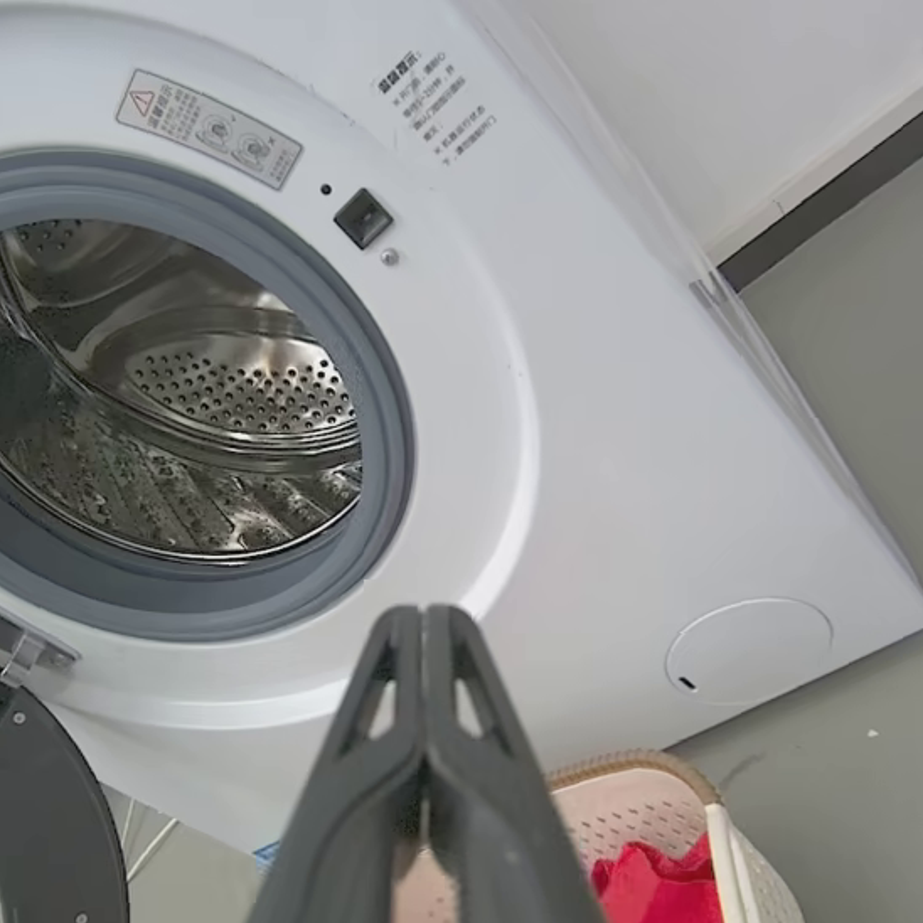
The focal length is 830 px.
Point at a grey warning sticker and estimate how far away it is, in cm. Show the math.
Location: (208, 128)
Opposite edges: (126, 92), (294, 166)
Size in pixels = sqrt((294 - 126)**2 + (166 - 92)**2) = 184 px
True size ~ 8.1 cm
Distance = focal length * true size / size in pixels = 830 * 8.1 / 184 = 36.5 cm
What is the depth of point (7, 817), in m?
0.582
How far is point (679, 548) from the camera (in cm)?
52.5
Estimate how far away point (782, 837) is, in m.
0.595
